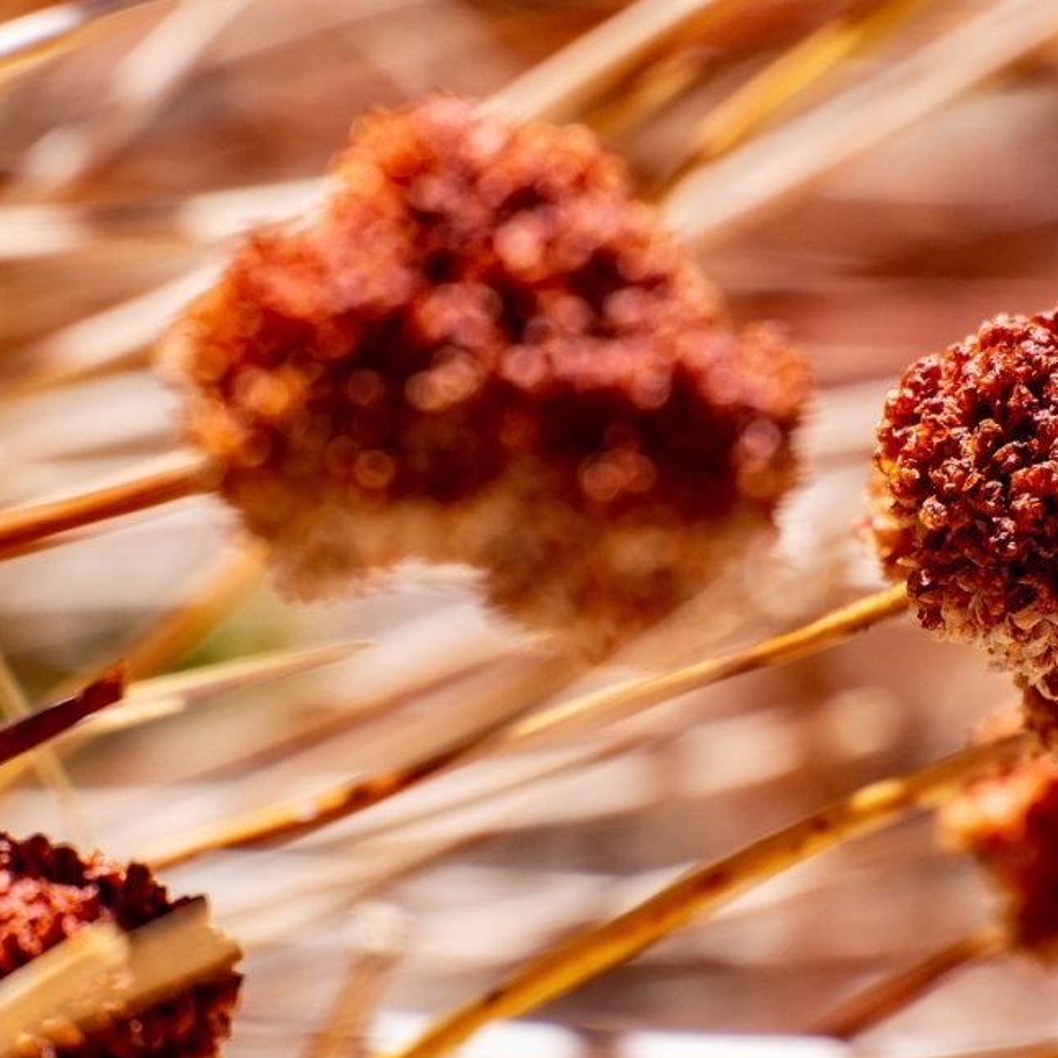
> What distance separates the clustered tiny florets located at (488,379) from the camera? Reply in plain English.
11.9 centimeters.
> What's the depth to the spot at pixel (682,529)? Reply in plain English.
The depth is 12.2 centimeters.
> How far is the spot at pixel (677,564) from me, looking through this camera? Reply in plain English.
It's 12.4 centimeters away.
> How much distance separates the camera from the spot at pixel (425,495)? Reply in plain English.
11.9 centimeters, roughly.
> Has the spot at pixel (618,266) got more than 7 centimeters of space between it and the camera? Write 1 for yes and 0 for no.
1
